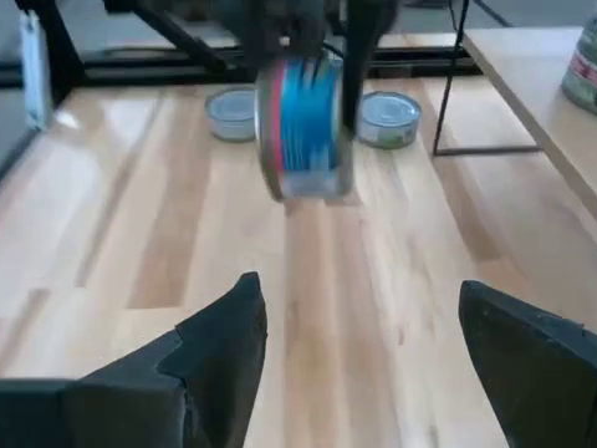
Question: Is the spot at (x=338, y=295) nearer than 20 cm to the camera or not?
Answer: No.

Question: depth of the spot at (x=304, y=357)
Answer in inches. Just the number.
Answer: 12.2

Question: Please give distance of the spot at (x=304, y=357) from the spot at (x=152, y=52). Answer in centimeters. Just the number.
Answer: 59.8

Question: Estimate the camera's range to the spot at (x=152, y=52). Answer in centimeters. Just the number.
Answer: 69.1

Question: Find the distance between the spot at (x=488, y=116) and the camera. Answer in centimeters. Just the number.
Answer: 55.0

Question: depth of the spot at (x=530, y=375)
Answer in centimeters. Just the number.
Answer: 7.2

